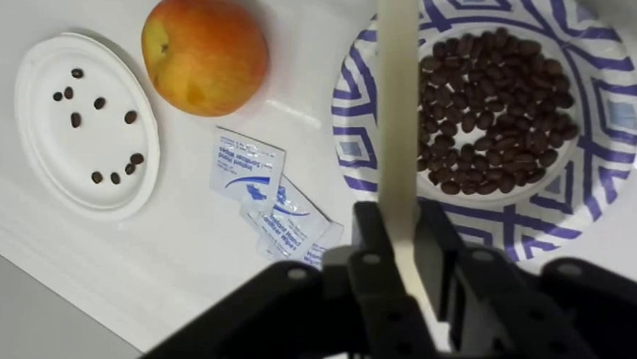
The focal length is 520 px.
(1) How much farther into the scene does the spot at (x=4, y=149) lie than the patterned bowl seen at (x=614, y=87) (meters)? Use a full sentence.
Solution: From the viewpoint, the spot at (x=4, y=149) is farther than the patterned bowl seen at (x=614, y=87) by approximately 0.254 m.
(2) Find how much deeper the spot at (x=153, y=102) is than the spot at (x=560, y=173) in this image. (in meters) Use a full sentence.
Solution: The depth of the spot at (x=153, y=102) exceeds that of the spot at (x=560, y=173) by 0.116 m.
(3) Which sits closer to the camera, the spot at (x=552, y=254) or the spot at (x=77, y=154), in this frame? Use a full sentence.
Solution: The spot at (x=552, y=254) and the spot at (x=77, y=154) differ in depth, and the closer of them is the spot at (x=552, y=254).
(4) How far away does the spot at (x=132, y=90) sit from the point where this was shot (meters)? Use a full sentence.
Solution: From the look of it, the spot at (x=132, y=90) is 0.388 m from the camera.
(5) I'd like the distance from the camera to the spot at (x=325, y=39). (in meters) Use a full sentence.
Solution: Along the camera's viewing axis, the spot at (x=325, y=39) is 0.325 m out.
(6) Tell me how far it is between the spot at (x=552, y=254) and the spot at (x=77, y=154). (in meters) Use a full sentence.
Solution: As the crow flies, the spot at (x=552, y=254) to the spot at (x=77, y=154) is 0.377 m.
